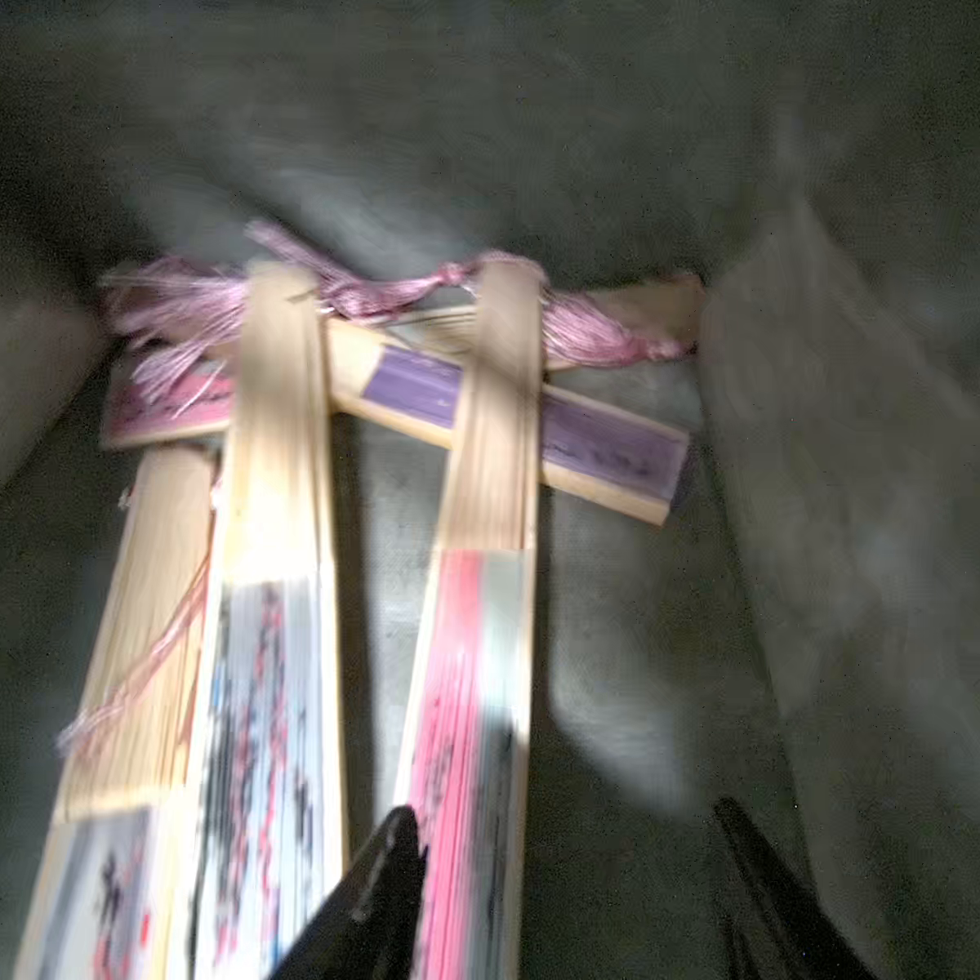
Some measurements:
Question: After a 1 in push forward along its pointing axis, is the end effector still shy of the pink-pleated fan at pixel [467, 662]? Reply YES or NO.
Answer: YES

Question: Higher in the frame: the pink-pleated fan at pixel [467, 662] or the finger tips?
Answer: In the frame, the pink-pleated fan at pixel [467, 662] appears higher than the finger tips.

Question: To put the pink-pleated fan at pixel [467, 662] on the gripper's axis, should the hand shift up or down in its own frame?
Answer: For pointing at the pink-pleated fan at pixel [467, 662], the required vertical shift in the tool frame is down.

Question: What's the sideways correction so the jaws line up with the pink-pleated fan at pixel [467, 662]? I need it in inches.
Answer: 0.9 in to the left to line up with the pink-pleated fan at pixel [467, 662].

